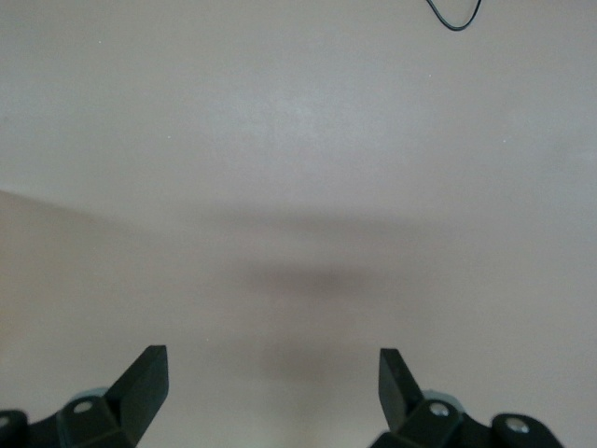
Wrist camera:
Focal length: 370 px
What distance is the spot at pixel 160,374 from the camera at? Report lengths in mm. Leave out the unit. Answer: 132
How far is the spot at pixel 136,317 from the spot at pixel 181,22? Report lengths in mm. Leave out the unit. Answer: 449
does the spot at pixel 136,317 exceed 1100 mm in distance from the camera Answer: no
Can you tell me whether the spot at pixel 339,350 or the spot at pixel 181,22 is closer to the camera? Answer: spot at pixel 181,22
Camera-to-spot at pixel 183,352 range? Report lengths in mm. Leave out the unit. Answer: 604
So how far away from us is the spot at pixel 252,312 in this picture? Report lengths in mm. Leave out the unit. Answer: 594
